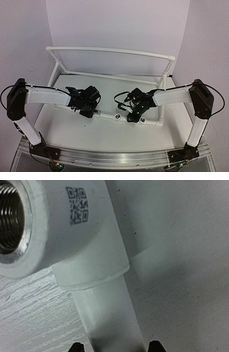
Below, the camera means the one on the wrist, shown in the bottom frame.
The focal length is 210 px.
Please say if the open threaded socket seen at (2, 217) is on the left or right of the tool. Left.
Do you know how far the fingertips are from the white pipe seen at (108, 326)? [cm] ~2.0 centimeters.
